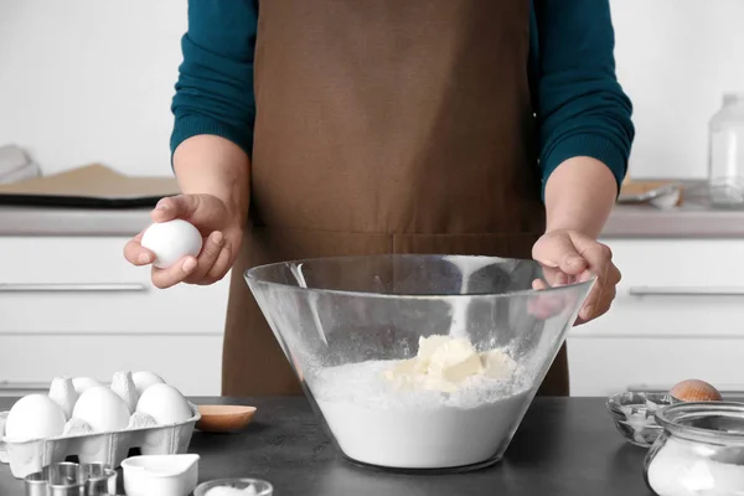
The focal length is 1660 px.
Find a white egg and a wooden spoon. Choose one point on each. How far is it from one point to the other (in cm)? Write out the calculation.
White egg: at (171, 242), depth ≈ 155.0 cm
Wooden spoon: at (223, 417), depth ≈ 148.3 cm
Difference in the image plane ≈ 16.5 cm
Depth difference = 155.0 − 148.3 = 6.7 cm
Total distance = √(difference in the image plane² + depth difference²) = √(16.5² + 6.7²) = 17.8 cm
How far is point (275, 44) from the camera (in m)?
1.982
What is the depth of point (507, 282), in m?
1.550
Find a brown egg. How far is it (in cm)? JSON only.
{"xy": [695, 391], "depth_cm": 149.3}
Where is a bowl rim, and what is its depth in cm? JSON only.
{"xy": [404, 295], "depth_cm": 133.2}
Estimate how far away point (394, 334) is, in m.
1.368
